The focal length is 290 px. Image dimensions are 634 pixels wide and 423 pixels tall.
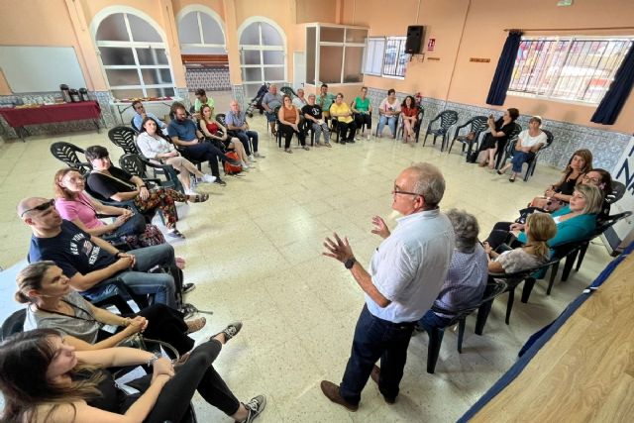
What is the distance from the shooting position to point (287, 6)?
26.5ft

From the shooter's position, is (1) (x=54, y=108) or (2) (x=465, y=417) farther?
(1) (x=54, y=108)

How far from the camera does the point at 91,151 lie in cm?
257

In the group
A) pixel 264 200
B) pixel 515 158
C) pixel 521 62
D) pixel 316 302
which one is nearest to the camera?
pixel 316 302

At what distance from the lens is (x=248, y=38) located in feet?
26.3

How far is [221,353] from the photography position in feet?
6.31

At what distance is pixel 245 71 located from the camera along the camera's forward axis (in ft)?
27.5

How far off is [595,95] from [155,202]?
262 inches

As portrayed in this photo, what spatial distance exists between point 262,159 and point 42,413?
4676mm

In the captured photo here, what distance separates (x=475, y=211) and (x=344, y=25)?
717 cm

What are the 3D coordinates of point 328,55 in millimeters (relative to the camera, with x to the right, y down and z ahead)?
(360, -4910, 9086)

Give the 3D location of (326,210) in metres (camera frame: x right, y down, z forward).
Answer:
(0.12, -0.01, 3.68)

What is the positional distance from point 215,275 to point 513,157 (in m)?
4.83

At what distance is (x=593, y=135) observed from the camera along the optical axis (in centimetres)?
470

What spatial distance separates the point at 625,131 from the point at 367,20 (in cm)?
654

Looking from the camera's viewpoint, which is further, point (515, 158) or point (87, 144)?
point (87, 144)

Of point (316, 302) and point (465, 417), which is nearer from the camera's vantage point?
point (465, 417)

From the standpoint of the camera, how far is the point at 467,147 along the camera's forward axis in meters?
6.21

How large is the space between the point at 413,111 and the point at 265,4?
16.8 ft

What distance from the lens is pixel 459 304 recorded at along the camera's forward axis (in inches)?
65.0

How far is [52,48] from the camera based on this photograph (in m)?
5.97

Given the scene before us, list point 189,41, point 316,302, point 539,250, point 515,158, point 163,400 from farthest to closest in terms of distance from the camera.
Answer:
point 189,41, point 515,158, point 316,302, point 539,250, point 163,400

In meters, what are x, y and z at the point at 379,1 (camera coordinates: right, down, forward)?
(1.66, -5.56, 7.62)
